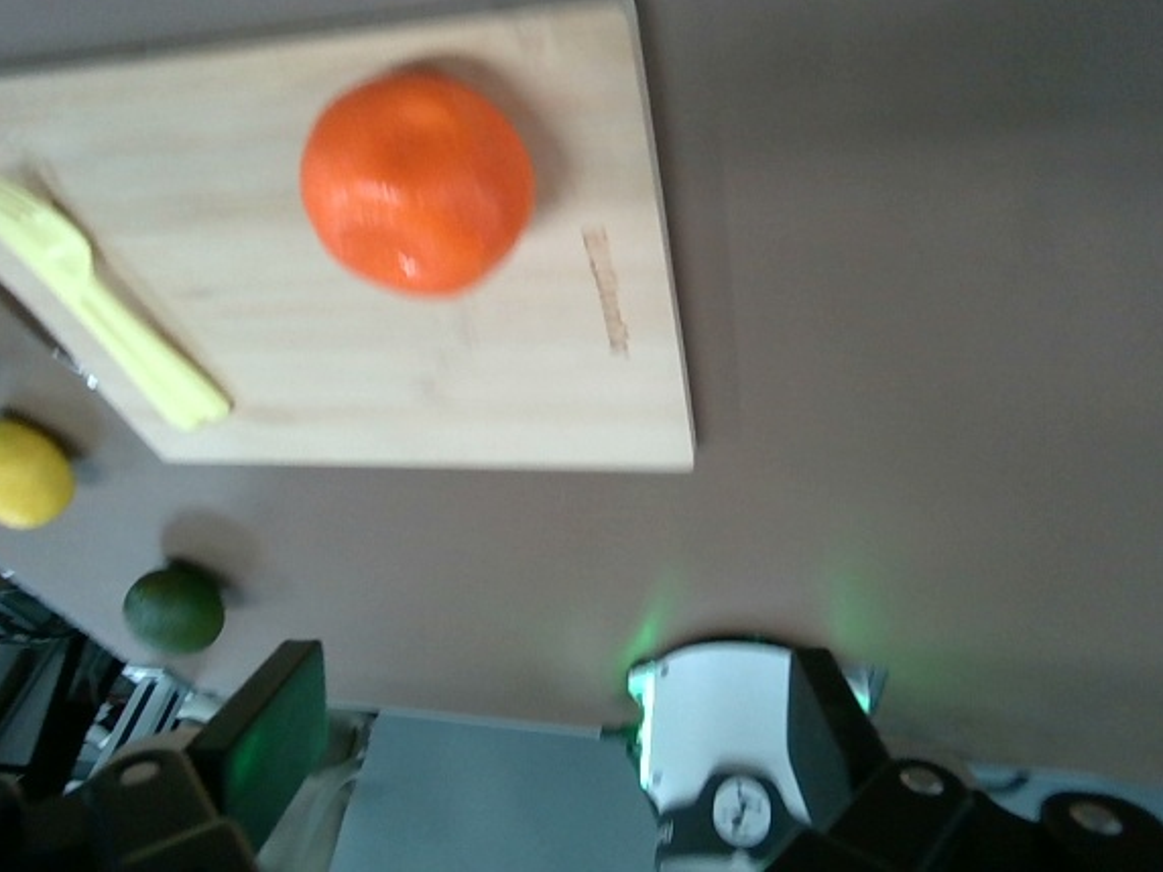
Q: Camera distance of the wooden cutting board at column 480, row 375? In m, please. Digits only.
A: 0.387
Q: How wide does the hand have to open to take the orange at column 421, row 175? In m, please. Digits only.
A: 0.073
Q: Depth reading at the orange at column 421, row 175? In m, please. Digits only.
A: 0.239
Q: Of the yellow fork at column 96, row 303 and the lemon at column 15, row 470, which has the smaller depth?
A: yellow fork
